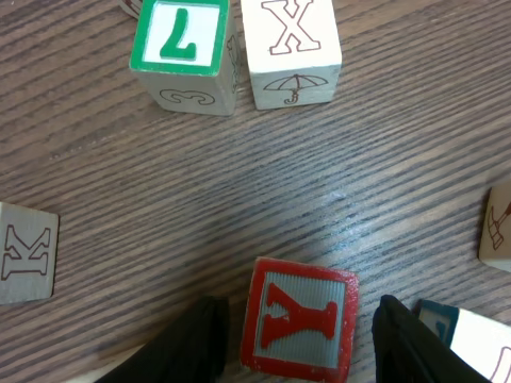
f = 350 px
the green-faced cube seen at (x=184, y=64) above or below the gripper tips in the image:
above
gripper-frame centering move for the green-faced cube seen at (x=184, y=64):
1.3 in left; 2.4 in up
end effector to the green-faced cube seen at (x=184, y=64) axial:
1.8 in
